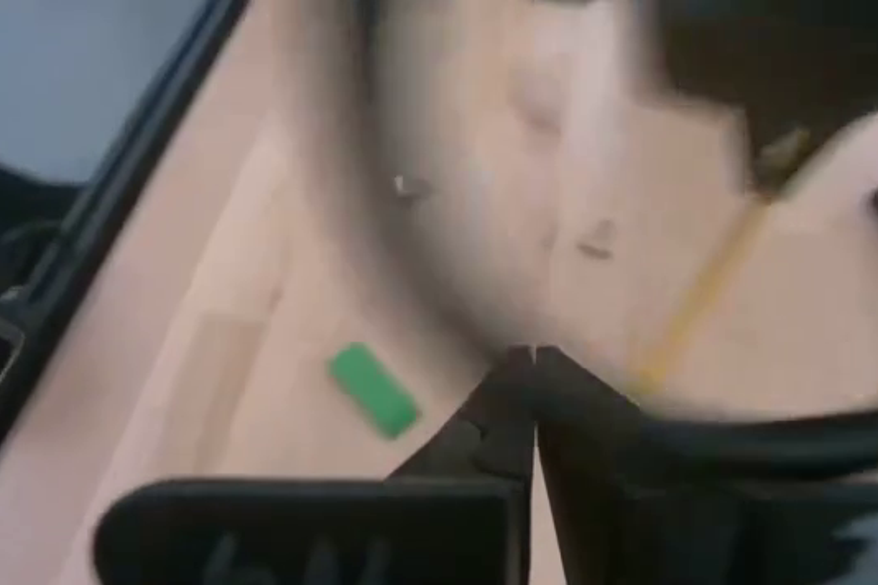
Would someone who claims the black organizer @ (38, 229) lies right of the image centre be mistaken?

yes

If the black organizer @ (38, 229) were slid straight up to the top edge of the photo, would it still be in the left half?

yes

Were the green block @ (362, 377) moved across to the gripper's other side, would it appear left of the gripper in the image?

no

